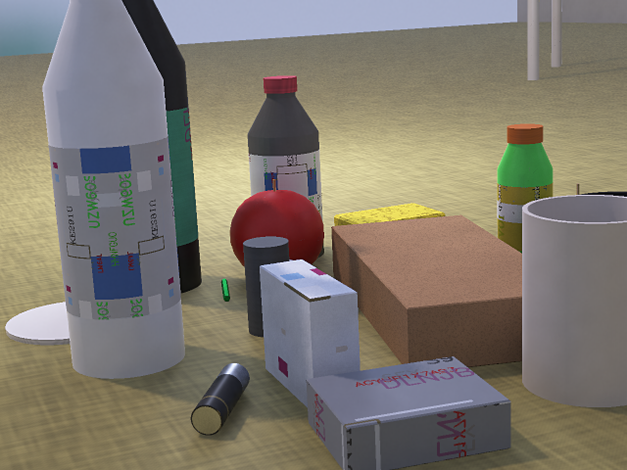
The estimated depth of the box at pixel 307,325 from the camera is 0.579 m.
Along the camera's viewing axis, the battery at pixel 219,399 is 0.573 m out.
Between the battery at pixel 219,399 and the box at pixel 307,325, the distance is 0.064 m.
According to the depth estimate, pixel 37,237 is 1.068 m from the camera.
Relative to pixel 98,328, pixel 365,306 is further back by 0.099 m.
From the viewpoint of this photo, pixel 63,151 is 0.632 m away.
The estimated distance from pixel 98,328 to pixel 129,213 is 0.078 m.
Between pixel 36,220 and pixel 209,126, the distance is 0.781 m.
